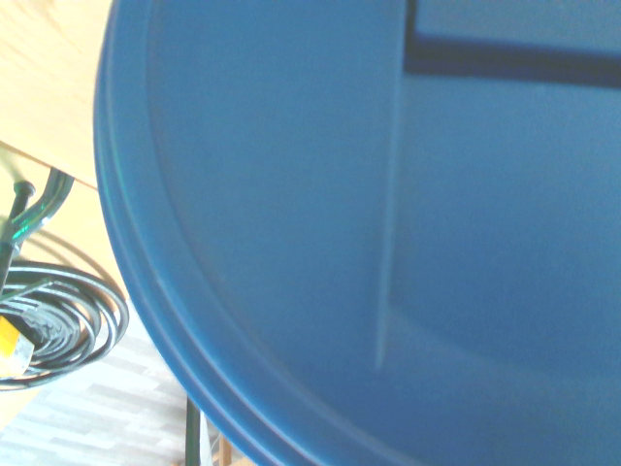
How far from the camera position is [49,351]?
711 millimetres

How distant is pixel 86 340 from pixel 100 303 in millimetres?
71

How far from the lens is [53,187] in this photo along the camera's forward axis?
0.518 meters

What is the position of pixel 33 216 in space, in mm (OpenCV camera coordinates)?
(-242, -9, 516)

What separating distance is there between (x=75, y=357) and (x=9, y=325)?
0.374 feet

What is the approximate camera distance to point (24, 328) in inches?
26.45

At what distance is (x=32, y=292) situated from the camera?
62.9 centimetres

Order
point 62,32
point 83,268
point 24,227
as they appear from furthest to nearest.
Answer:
point 83,268
point 24,227
point 62,32

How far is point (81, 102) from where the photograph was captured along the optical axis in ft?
1.145

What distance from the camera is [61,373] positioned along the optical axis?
72.3 cm

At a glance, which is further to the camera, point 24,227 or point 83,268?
point 83,268

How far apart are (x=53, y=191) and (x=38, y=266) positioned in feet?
0.407

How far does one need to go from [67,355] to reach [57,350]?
0.015 metres

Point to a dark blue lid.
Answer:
(340,244)

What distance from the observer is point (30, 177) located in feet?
1.847

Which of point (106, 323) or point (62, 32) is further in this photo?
point (106, 323)

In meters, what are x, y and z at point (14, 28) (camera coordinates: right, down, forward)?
(-0.156, -0.104, 0.311)

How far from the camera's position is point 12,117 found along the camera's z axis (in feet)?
1.149
